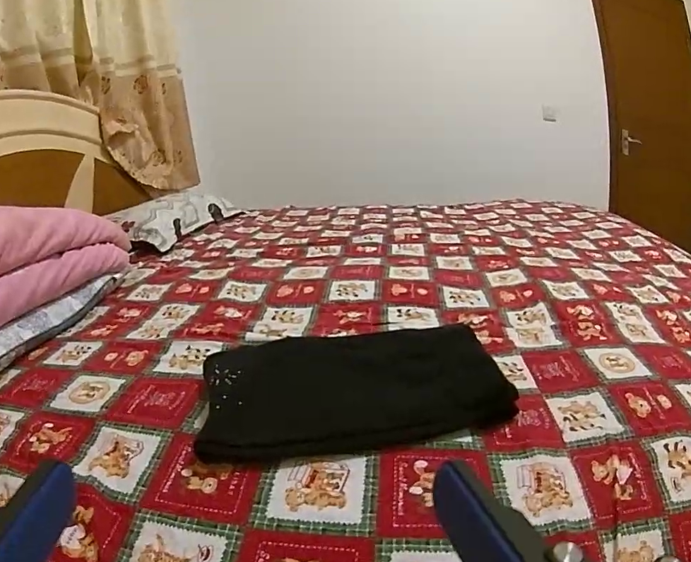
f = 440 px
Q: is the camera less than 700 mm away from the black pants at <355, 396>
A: yes
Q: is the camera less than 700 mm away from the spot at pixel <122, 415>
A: yes
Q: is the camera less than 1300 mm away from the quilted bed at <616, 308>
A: yes
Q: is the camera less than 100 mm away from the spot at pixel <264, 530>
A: no
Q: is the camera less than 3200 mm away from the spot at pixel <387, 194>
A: yes
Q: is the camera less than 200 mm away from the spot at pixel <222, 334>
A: no
